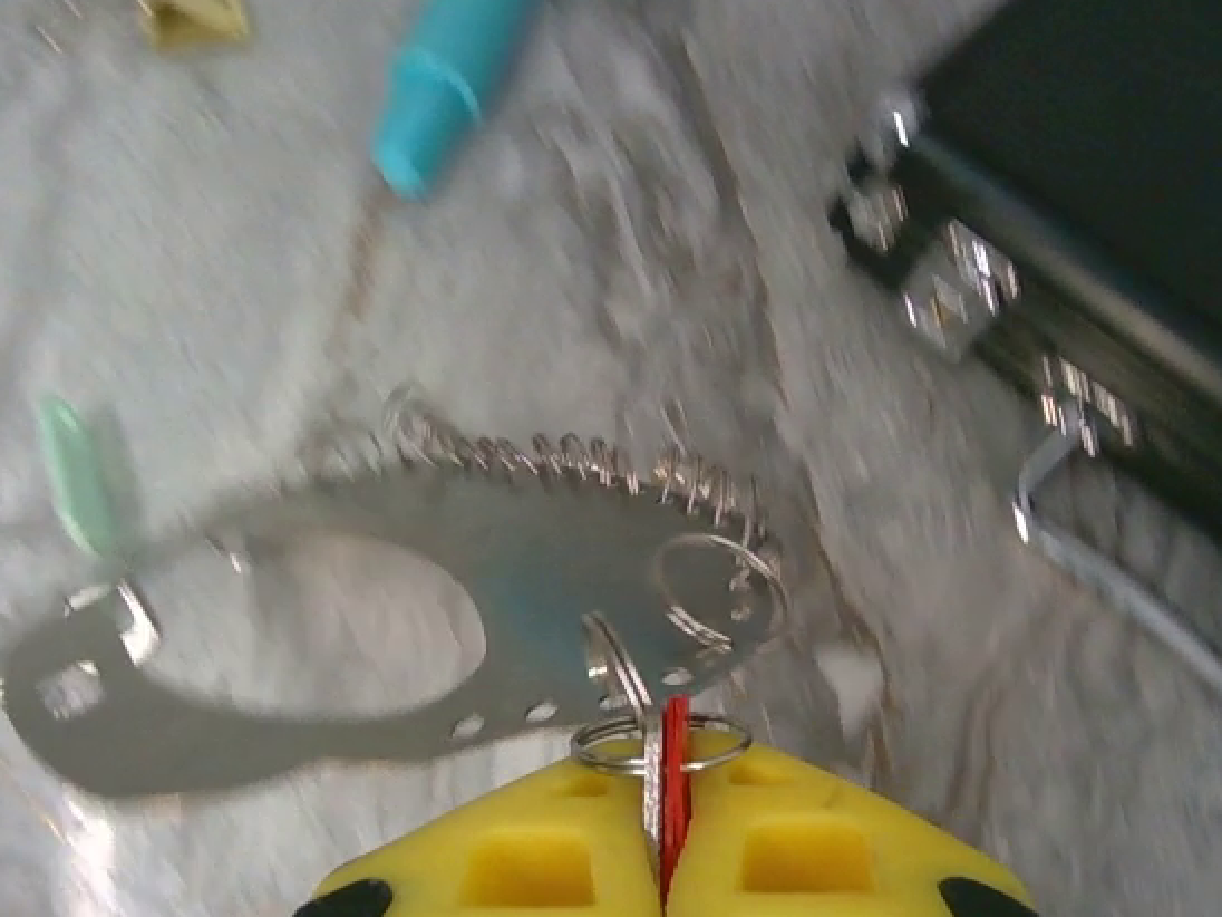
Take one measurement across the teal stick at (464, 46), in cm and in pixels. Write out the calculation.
Physical size ≈ 3.4 cm
Opposite edges: (415, 24), (508, 66)
Apparent size = √((508 − 415)² + (66 − 24)²) = 102 px
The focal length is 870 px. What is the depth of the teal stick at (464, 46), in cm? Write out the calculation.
Depth = focal length × physical size ÷ apparent size = 870 × 3.4 ÷ 102 = 29.0 cm
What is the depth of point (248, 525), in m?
0.242
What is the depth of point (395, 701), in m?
0.228
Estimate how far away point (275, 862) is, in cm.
21.0
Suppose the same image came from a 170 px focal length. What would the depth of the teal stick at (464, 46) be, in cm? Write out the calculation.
Depth = focal length × physical size ÷ apparent size = 170 × 3.4 ÷ 102 = 5.7 cm
